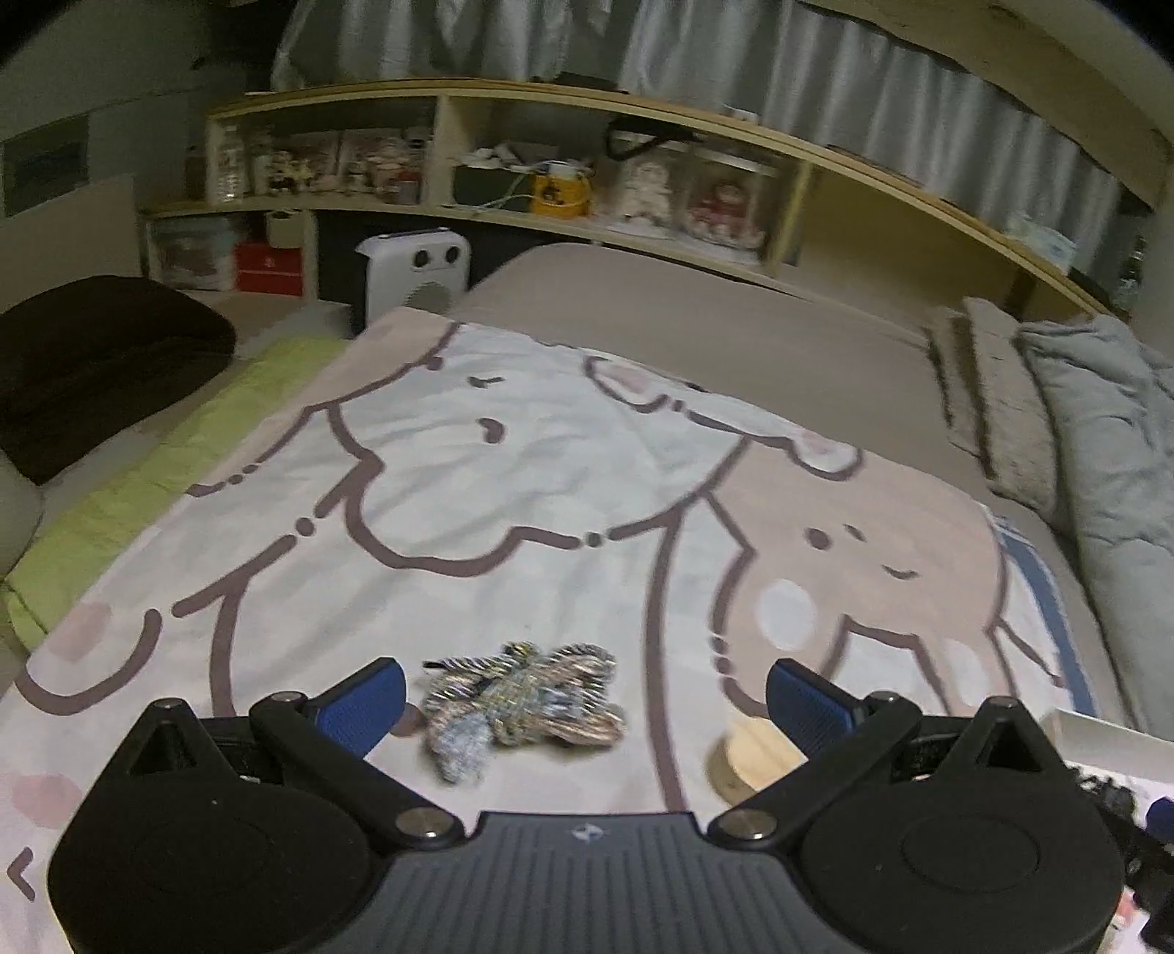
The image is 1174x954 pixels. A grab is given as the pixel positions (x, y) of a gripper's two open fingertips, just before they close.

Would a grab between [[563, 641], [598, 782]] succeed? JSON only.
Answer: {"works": true}

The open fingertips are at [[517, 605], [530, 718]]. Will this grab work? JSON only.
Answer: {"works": false, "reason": "finger_hits_object"}

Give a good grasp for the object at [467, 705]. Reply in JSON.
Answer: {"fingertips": [[531, 638], [533, 780]]}

